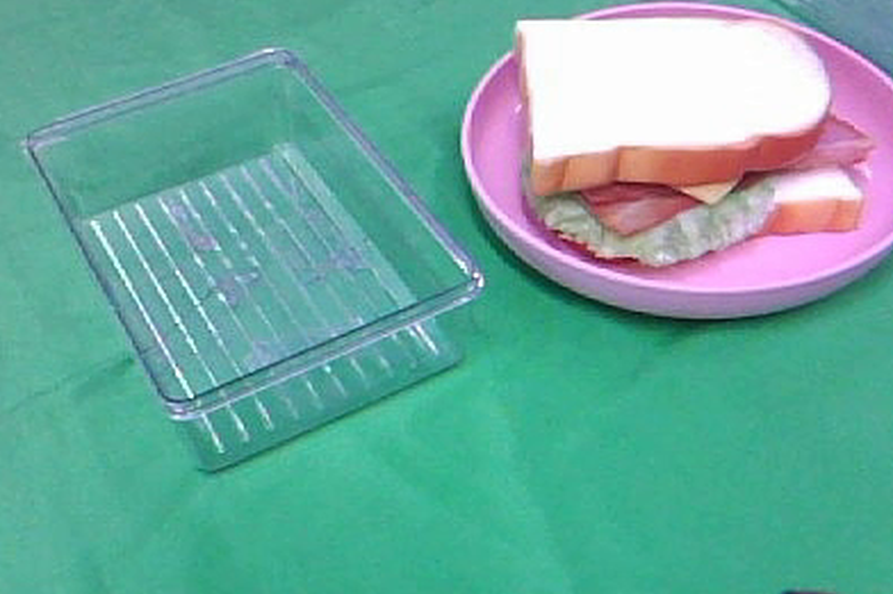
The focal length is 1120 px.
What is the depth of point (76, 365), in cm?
47.9
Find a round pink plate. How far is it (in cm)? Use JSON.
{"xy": [764, 274], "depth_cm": 49.1}
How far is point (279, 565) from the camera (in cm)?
41.1
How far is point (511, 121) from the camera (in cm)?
55.4
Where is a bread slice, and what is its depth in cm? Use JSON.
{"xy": [677, 101], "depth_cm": 49.3}
